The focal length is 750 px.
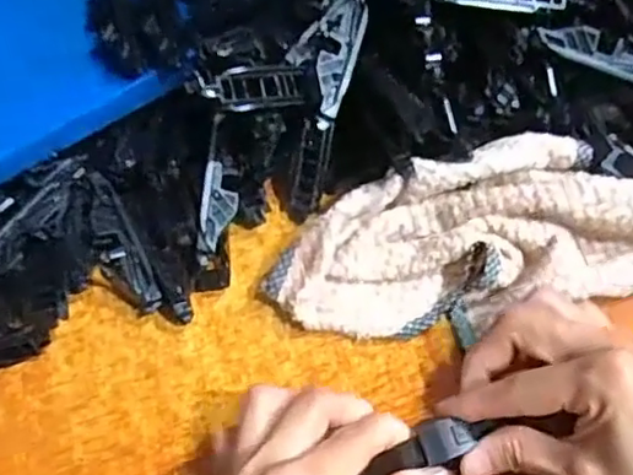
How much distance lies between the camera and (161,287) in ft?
1.242

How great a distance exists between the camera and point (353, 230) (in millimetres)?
377

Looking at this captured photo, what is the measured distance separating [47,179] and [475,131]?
22.6 cm

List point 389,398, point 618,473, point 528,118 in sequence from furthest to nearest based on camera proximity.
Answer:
point 528,118 → point 389,398 → point 618,473

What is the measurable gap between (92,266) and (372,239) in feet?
0.469

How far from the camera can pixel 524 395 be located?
298mm

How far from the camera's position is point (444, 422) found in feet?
1.049

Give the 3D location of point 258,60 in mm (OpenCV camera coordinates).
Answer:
(-30, -91, 388)

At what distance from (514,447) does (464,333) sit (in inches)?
2.60

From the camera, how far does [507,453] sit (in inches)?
12.01

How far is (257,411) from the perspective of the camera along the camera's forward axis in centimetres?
31.5

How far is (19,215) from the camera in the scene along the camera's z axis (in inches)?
15.15

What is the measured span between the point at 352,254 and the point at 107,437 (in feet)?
0.472

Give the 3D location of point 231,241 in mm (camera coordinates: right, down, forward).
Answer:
(-45, 2, 401)

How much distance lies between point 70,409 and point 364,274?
0.155 meters

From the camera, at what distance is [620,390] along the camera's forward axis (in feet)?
0.889

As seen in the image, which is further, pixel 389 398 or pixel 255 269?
pixel 255 269

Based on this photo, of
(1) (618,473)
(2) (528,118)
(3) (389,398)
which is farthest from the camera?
(2) (528,118)

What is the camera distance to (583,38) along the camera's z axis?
0.370m

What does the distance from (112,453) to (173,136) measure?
159 millimetres

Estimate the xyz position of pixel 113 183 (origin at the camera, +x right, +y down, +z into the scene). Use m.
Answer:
(-0.106, -0.028, 0.400)

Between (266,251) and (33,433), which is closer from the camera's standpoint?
(33,433)
